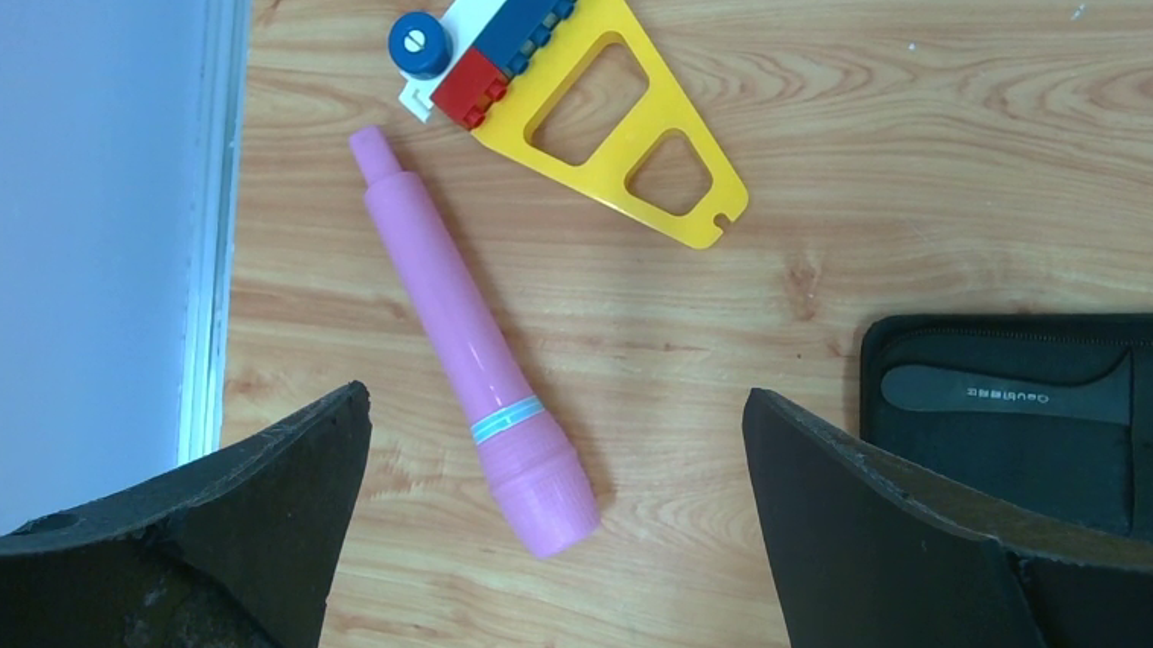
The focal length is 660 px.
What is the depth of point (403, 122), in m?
0.36
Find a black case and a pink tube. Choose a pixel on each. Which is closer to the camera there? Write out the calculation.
Black case: pixel (1089, 472), depth ≈ 26.7 cm
Pink tube: pixel (539, 486), depth ≈ 29.5 cm
Comparison: 26.7 < 29.5
Answer: black case
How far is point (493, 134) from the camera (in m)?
0.32
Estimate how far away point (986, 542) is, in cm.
6.8
